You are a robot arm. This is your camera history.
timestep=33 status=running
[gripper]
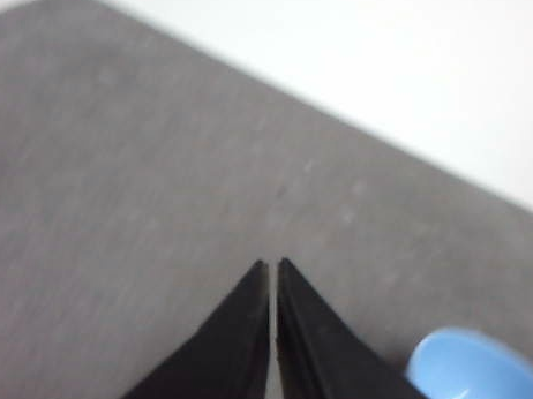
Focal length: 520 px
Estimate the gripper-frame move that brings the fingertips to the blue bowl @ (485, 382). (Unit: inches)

5.6 inches to the right, 7.9 inches down and 6.8 inches forward in the gripper frame.

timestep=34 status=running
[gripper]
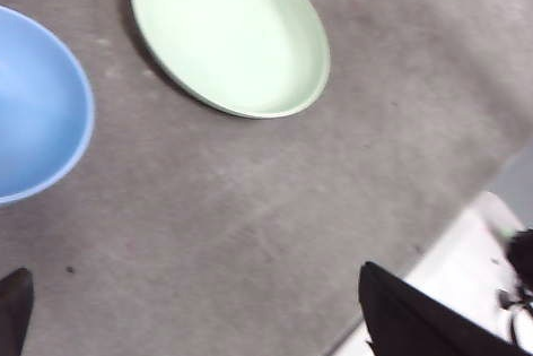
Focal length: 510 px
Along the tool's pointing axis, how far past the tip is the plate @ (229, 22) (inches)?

The plate @ (229, 22) is 15.7 inches ahead.

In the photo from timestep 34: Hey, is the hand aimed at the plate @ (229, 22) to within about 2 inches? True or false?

true

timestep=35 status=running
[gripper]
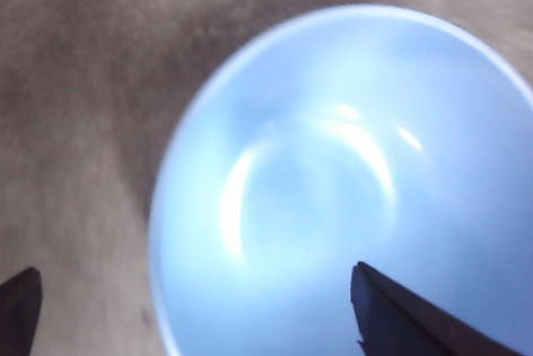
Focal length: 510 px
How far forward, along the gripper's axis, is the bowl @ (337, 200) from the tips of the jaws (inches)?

About 2.8 inches along the axis.

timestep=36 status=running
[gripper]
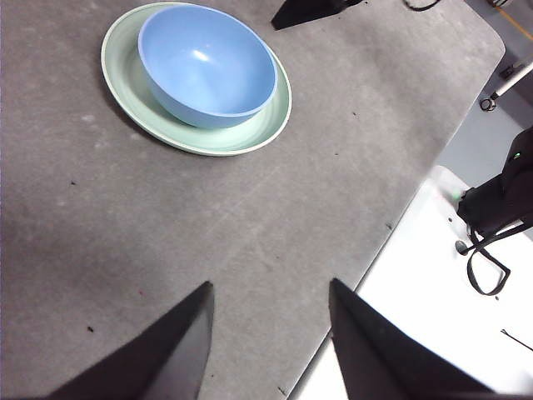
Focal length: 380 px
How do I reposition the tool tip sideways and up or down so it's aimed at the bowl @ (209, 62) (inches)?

Move 2.8 inches to the left and 2.6 inches up to align with the bowl @ (209, 62).

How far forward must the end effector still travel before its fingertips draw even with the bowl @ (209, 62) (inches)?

Around 13.5 inches forward.

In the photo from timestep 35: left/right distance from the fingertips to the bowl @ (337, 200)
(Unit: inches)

It's 2.0 inches to the right.

